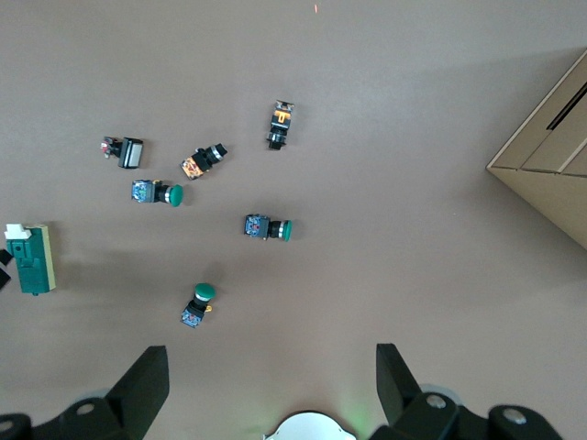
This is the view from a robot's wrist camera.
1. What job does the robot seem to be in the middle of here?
It seems to be getting ready to pick up or sort small parts scattered on a flat surface.
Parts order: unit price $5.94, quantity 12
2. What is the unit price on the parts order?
The unit price is $5.94.
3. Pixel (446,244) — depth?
634 mm
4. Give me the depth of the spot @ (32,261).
617 mm
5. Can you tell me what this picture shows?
Several small electrical-looking parts, some with green caps, lie scattered on a plain grey-beige surface, with a larger green part at the left, a tan box-like object at the right and black gripper parts at the bottom.
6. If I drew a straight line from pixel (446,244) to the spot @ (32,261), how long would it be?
732 mm
